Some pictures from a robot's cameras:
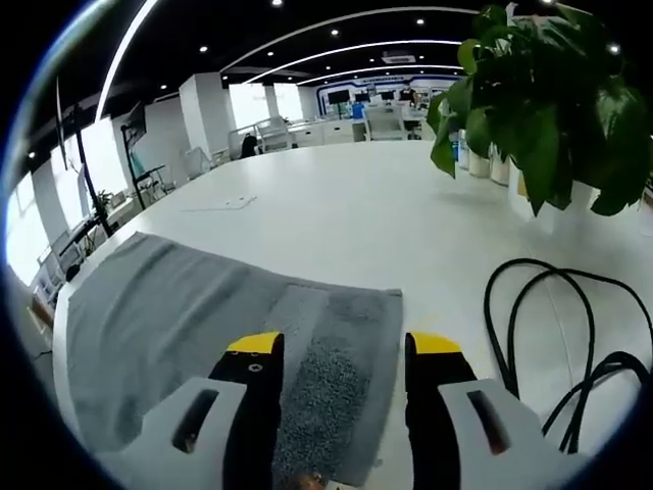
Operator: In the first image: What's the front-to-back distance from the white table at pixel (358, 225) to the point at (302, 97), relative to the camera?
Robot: Approx. 525.6cm
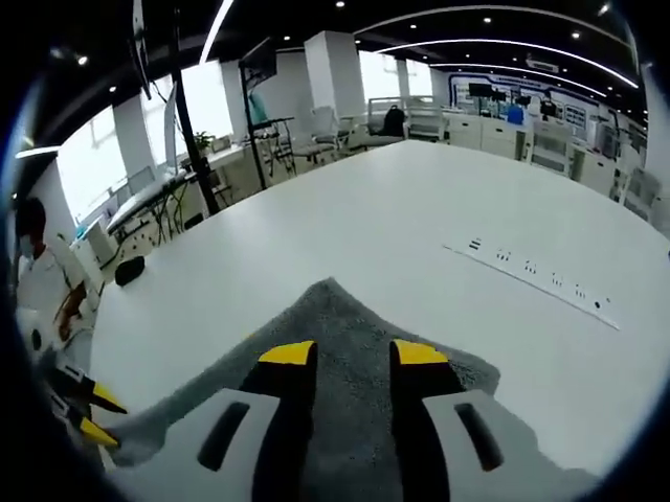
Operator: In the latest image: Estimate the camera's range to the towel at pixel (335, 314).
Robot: Approx. 19.7cm
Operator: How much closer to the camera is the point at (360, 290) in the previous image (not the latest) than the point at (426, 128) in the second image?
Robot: 209.7cm
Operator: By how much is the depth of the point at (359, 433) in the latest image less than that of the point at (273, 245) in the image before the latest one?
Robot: 14.6cm
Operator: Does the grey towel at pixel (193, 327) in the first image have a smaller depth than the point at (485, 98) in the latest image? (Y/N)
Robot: Y
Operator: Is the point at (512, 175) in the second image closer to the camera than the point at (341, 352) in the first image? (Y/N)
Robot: N
